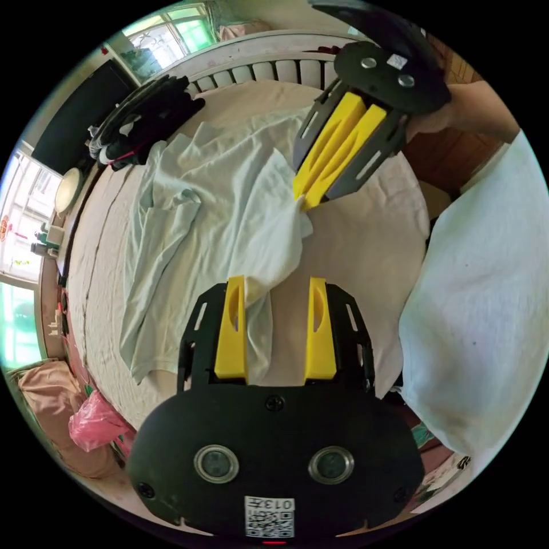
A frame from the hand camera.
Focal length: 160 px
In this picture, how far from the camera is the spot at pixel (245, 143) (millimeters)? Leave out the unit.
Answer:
251
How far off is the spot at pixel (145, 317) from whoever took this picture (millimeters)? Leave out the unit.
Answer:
232
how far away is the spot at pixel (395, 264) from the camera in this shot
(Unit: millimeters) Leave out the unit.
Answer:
190
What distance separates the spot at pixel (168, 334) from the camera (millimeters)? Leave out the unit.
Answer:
219
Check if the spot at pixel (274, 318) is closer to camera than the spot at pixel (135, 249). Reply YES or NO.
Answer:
YES
